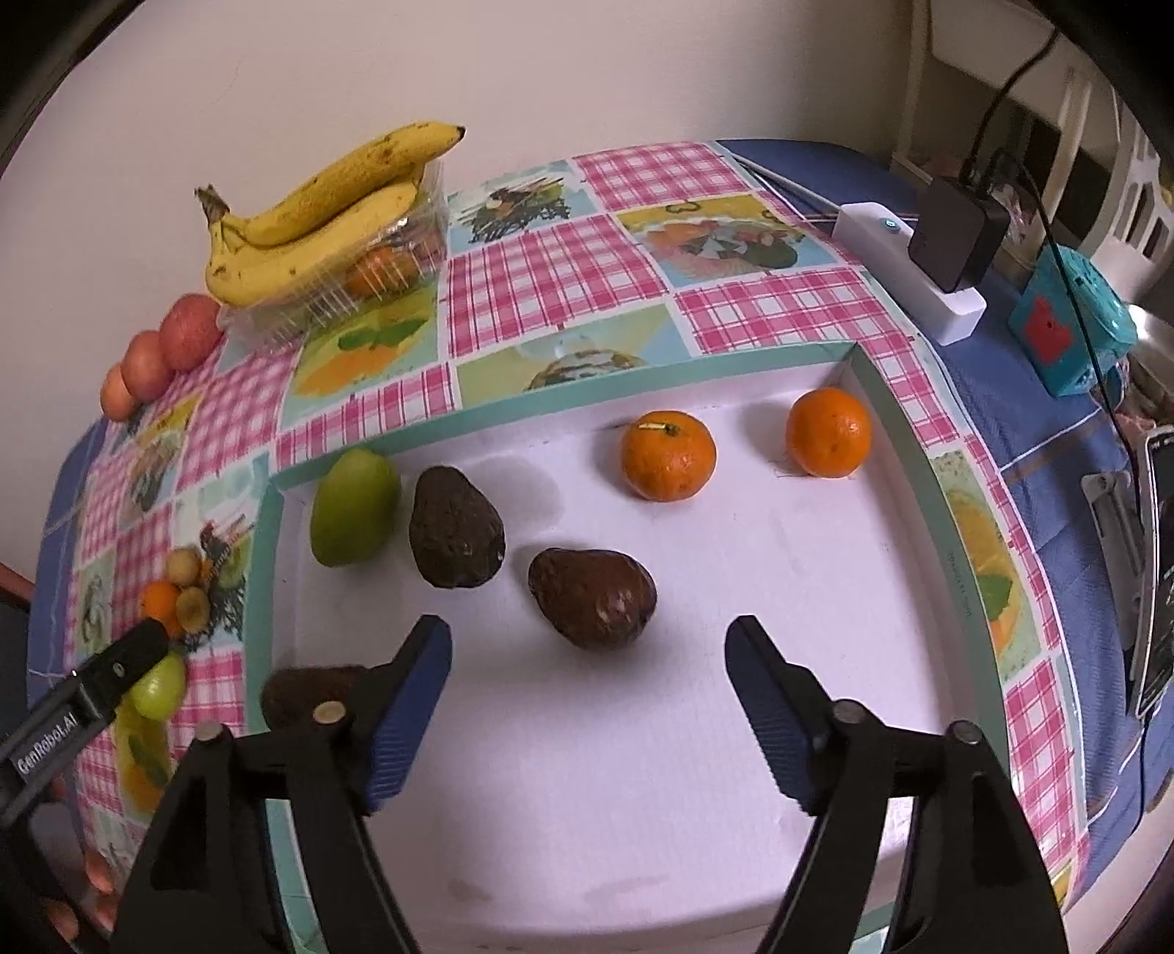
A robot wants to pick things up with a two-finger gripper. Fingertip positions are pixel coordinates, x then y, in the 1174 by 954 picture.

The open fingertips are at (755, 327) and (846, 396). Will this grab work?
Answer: No

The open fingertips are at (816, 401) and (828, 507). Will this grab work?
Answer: Yes

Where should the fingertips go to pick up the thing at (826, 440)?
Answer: [[761, 414], [875, 487]]

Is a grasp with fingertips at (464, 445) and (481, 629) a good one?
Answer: No

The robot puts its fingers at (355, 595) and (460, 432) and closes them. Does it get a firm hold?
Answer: No

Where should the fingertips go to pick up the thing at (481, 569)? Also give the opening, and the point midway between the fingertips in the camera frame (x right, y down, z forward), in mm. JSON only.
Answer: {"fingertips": [[392, 604], [523, 467]], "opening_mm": 80, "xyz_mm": [-52, 13, 178]}

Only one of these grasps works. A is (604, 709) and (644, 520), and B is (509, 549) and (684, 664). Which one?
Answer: A

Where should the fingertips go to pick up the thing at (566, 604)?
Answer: [[577, 680], [602, 536]]

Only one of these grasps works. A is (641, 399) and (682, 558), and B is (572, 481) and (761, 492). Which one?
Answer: B

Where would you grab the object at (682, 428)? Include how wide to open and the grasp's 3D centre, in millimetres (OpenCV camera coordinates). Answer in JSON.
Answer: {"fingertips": [[595, 467], [739, 473]], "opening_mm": 58, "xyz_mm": [33, -13, 177]}

